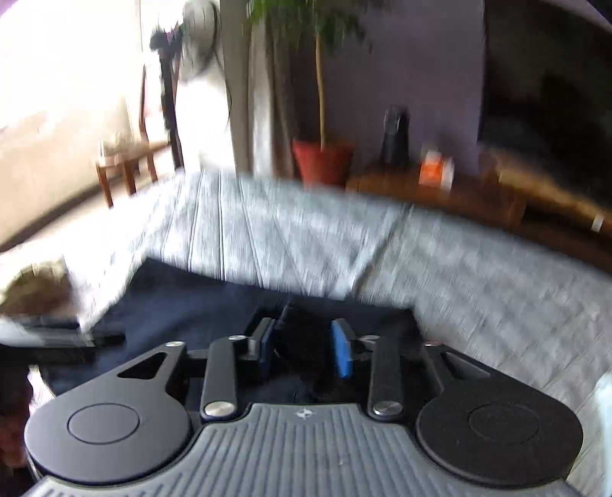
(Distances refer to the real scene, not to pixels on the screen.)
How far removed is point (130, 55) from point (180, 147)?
1425 millimetres

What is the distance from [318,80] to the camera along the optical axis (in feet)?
2.89

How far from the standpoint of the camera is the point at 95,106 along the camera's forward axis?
1.48 metres

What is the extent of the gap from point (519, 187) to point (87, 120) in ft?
8.54

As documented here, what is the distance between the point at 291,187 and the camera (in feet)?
1.67

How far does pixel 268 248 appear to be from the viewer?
1.111 feet

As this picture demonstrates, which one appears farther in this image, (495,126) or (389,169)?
(389,169)

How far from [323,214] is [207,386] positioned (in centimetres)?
36.3

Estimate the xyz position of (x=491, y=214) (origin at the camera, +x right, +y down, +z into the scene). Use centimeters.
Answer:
(56.2, -15.4, 72.2)

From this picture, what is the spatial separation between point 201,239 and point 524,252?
17.67 inches

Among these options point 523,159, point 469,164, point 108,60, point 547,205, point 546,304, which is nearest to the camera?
point 546,304

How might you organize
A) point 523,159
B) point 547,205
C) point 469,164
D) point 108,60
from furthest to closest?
1. point 108,60
2. point 469,164
3. point 523,159
4. point 547,205

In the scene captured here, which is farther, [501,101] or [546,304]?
[501,101]

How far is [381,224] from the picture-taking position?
377 mm

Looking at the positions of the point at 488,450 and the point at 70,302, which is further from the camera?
the point at 70,302

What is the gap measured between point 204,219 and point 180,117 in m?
0.95

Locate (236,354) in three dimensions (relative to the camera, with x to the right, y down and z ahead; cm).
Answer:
(-2.3, 2.9, 8.8)

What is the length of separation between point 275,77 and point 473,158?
90.8 centimetres

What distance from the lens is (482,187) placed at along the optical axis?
0.88 m

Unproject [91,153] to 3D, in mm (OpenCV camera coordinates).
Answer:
(-1681, -872, 1630)

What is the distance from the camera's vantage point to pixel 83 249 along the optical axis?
0.37m

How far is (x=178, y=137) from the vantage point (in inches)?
41.01

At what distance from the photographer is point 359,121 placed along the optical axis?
1.16 m
